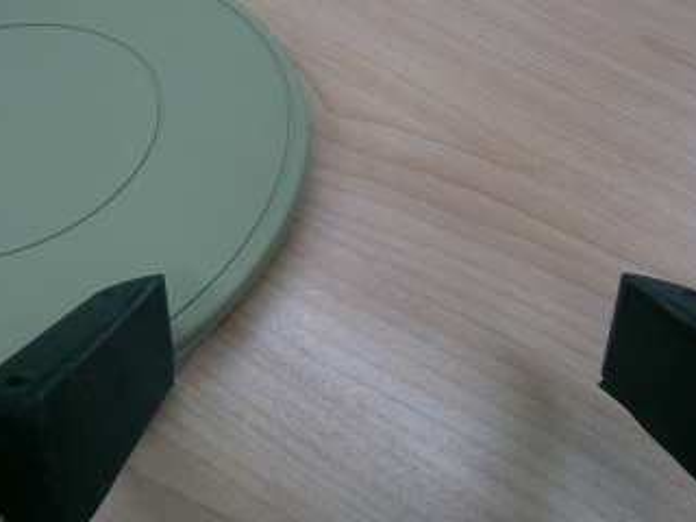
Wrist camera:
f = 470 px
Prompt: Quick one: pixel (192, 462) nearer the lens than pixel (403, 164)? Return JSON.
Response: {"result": true}

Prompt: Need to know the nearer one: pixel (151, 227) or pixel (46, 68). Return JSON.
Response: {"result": "pixel (151, 227)"}

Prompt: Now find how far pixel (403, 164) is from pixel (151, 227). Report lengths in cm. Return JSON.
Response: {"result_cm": 7.6}

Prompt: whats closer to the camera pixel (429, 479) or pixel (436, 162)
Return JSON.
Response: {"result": "pixel (429, 479)"}

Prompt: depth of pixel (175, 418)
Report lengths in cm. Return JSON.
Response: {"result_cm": 10.5}

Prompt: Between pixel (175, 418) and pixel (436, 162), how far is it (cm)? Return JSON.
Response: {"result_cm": 10.1}

